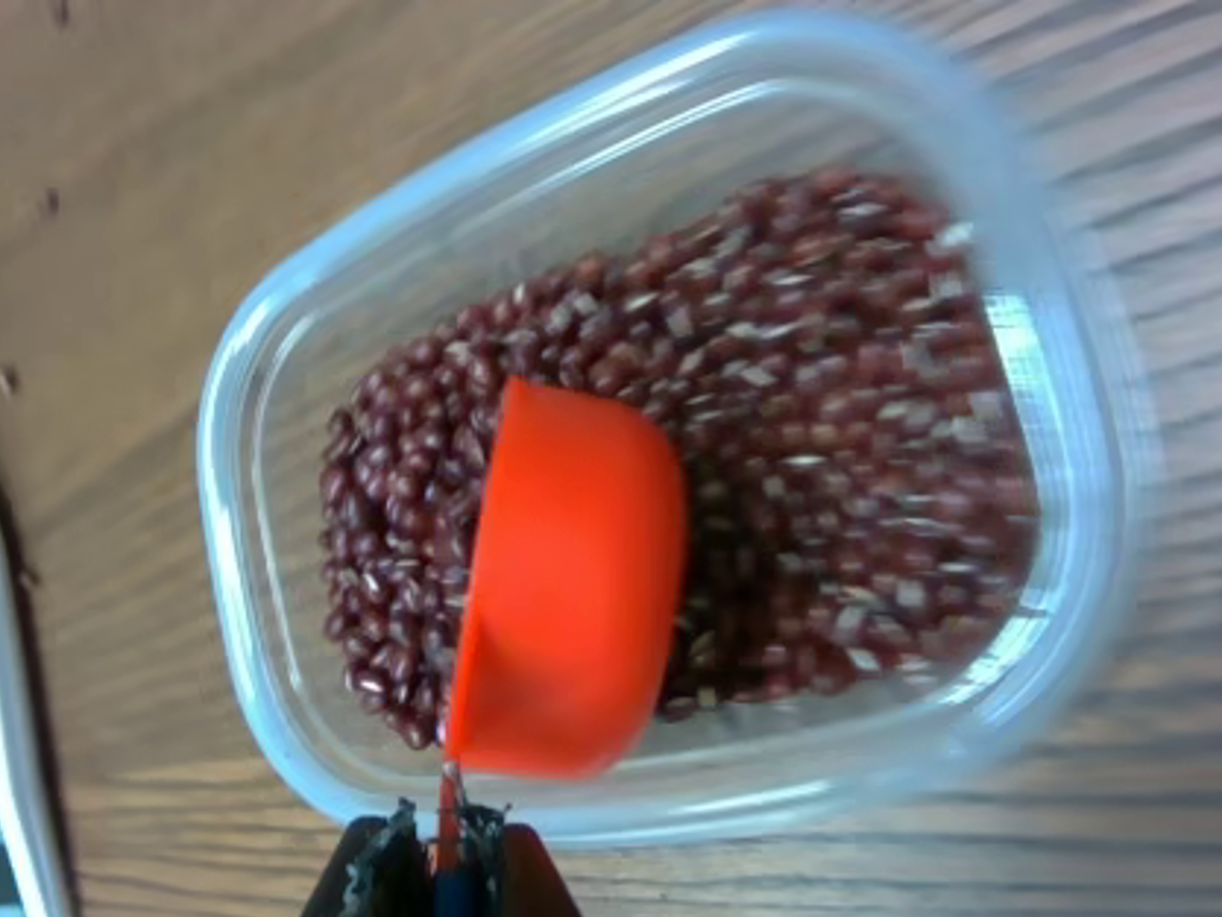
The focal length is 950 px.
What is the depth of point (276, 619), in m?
0.199
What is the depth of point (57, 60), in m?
0.356
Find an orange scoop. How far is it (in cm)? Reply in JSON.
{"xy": [581, 540], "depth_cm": 12.9}
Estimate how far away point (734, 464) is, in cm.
17.5
